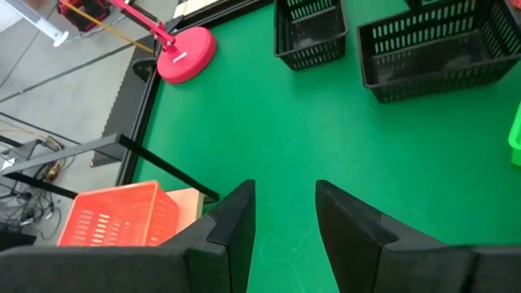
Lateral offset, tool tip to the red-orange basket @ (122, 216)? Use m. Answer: left 0.218
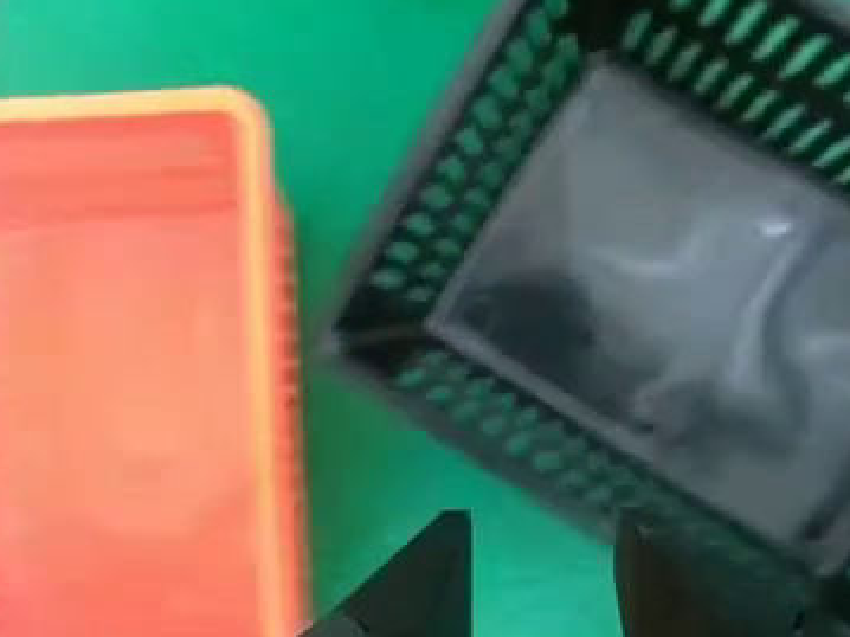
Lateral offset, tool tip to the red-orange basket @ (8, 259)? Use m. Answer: left 0.146
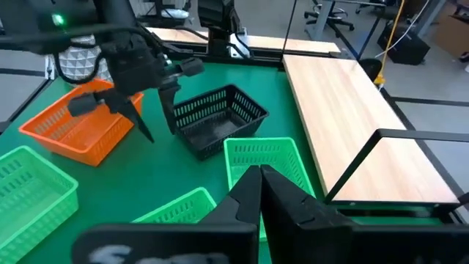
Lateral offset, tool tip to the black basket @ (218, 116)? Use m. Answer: left 0.046
